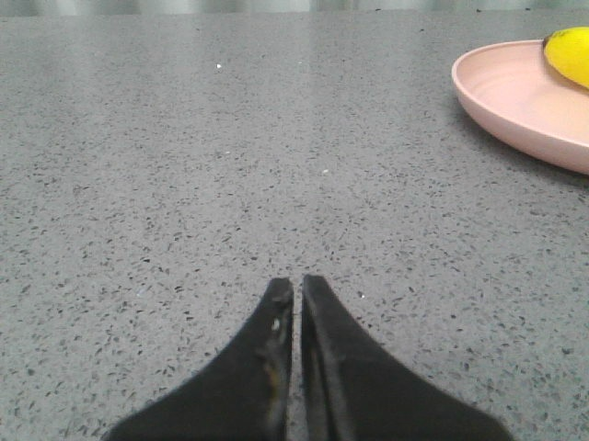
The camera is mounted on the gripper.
[request] Where does the plate at (515,102) sit, left or right, with respect to the gripper?
[reply] right
[request] How far in the gripper's pointing direction does the plate at (515,102) lie beyond the fingertips?
[reply] ~235 mm
[request] by how far is the plate at (515,102) above or below the gripper axis in the wrist cam image
[reply] up: 24 mm
